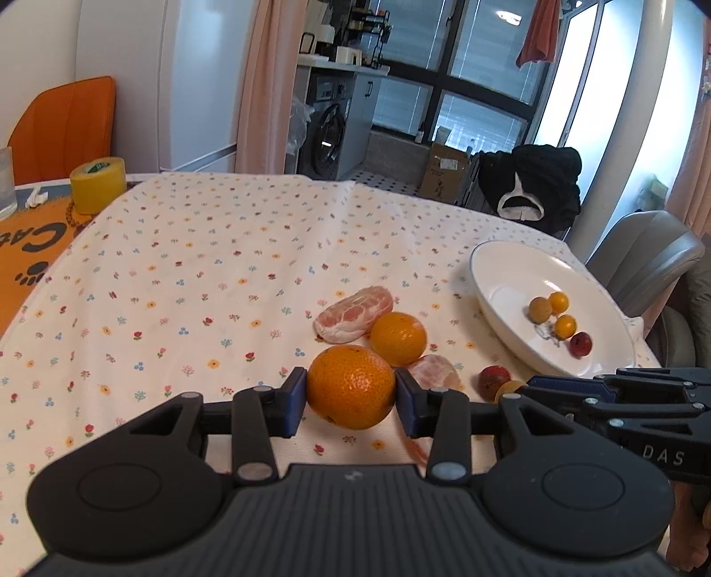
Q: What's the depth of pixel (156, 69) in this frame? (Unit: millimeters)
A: About 586 millimeters.
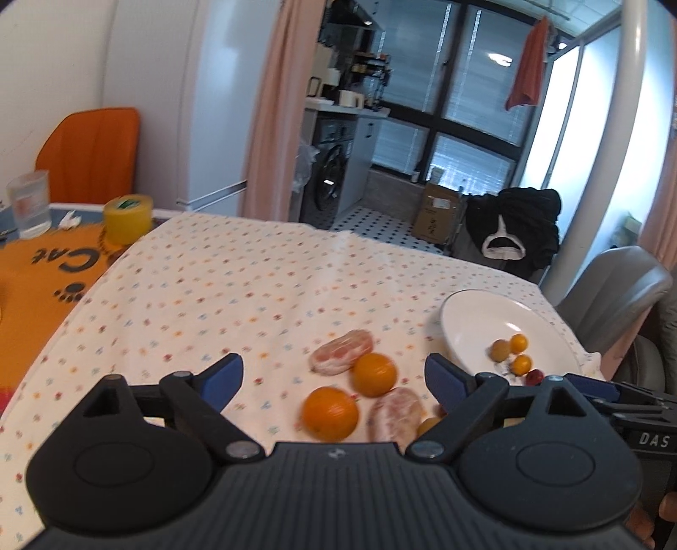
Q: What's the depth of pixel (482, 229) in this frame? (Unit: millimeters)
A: About 1136 millimeters.
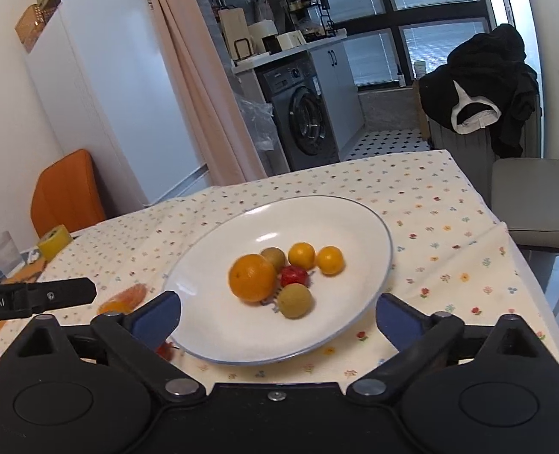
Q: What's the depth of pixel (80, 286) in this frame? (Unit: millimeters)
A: About 188 millimeters.
